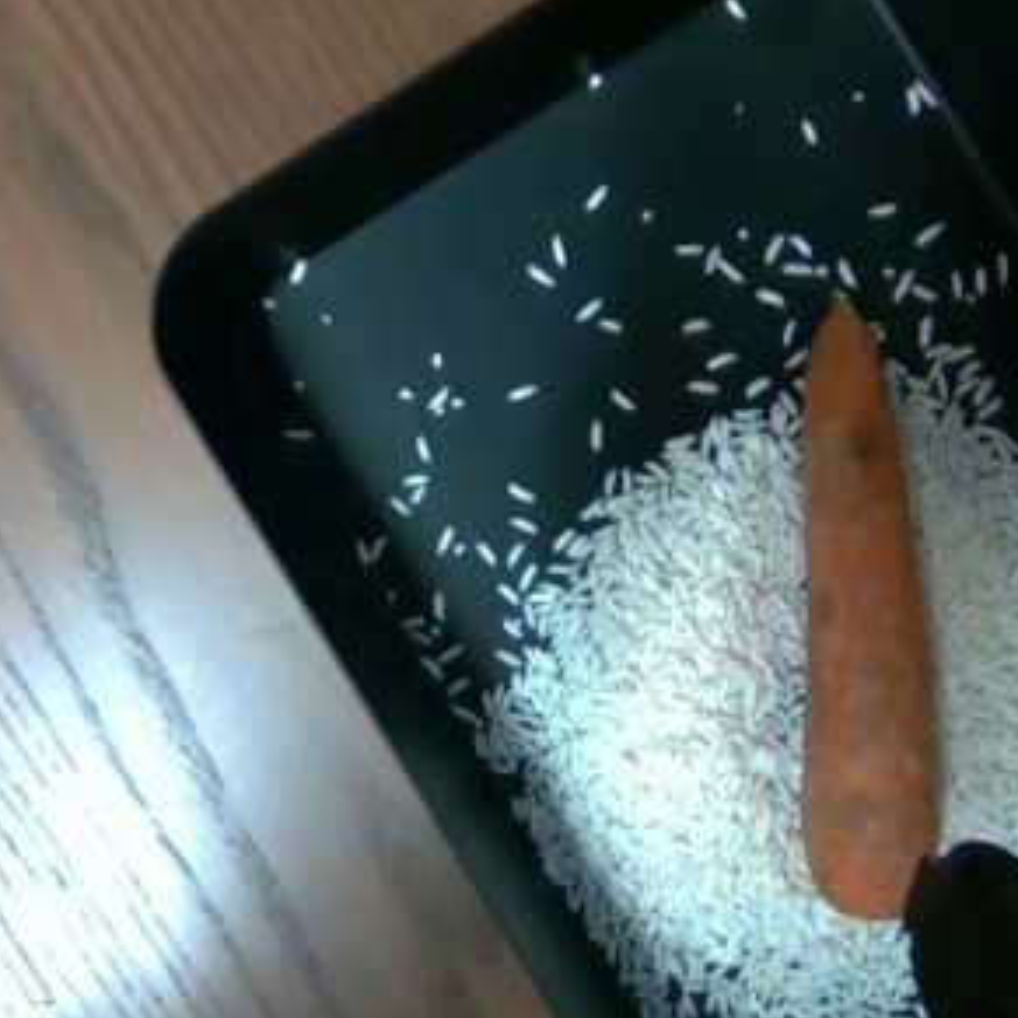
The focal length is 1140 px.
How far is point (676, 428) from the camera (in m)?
0.257
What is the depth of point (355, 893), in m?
0.273
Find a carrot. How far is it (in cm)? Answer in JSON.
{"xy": [872, 722], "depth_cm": 23.3}
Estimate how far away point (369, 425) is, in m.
0.264
